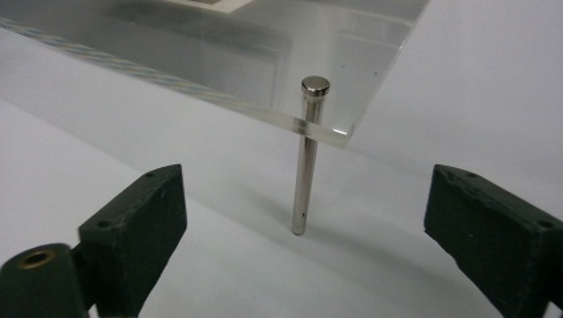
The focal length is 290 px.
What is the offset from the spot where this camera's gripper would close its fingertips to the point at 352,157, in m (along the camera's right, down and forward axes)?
(0.026, -0.007, 0.028)

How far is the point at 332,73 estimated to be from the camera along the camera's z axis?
17.2 centimetres

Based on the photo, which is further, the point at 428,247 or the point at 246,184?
the point at 246,184

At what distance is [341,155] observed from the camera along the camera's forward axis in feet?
0.462

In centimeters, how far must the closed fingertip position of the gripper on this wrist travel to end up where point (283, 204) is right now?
2.4

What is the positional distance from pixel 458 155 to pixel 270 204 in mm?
91

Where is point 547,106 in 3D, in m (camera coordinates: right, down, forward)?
(0.134, -0.026, 0.144)

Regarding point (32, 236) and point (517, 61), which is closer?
point (32, 236)

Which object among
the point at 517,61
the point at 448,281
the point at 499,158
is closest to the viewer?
the point at 448,281

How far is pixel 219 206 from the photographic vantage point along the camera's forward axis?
13.3cm

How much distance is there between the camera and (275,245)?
0.121 m

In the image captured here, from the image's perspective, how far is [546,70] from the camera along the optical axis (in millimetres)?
157

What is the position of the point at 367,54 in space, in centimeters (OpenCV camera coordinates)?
(5.3, -6.4, 17.8)

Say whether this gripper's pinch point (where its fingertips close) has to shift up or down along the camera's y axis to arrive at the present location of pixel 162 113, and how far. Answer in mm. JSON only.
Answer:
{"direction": "up", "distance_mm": 33}

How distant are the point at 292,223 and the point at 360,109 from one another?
75mm

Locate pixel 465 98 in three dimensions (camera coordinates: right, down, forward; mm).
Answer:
(98, -32, 152)

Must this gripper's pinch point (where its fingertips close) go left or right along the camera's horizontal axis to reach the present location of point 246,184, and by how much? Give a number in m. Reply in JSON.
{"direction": "left", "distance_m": 0.025}

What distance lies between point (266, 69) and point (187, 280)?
0.126 meters

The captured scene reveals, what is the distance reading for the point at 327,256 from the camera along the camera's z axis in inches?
4.59

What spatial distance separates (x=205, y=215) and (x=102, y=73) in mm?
138

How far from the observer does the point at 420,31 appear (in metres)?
0.186

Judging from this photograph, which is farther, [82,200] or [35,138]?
[35,138]

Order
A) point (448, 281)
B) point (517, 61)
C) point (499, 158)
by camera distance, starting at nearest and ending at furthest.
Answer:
point (448, 281)
point (499, 158)
point (517, 61)

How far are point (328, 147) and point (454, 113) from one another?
0.068m

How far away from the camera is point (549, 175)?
0.410 ft

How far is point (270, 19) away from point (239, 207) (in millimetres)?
147

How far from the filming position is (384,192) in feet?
0.423
